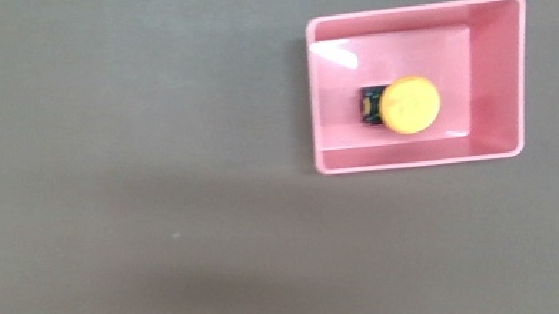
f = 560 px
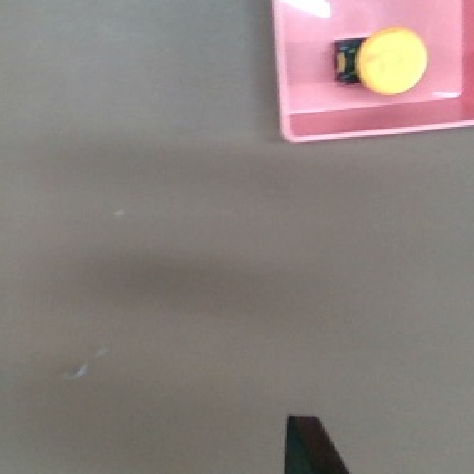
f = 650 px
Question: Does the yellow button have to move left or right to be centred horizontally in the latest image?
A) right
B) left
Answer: B) left

